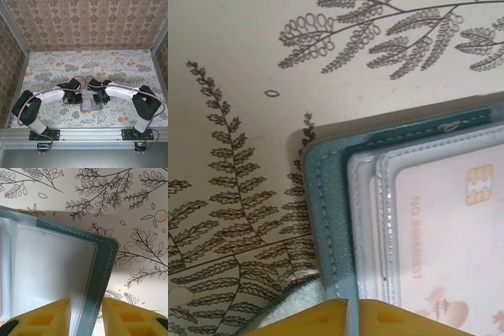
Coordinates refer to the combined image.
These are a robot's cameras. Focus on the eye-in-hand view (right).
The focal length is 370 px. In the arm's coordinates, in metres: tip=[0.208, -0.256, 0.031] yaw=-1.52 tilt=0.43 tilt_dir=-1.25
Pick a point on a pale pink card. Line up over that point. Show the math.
Pale pink card: at (468, 226)
Spot straight below the gripper: (331, 281)
Gap right in the image: about 0.042 m
Gap up in the image: about 0.013 m
Image right, in the arm's axes = (cos(yaw), sin(yaw)) = (cos(-1.52), sin(-1.52)) = (0.051, -0.999)
Image up, in the arm's axes = (-sin(yaw), cos(yaw)) = (0.999, 0.051)
Move = gap right * image right + gap up * image up = 0.042 * (0.051, -0.999) + 0.013 * (0.999, 0.051) = (0.015, -0.041) m
Target = tip + move = (0.208, -0.256) + (0.015, -0.041) = (0.223, -0.297) m
Distance to move = sqrt(0.015^2 + (-0.041)^2) = 0.044 m
Lined up before the move (within 0.02 m)? 0.044 >= 0.02, so no
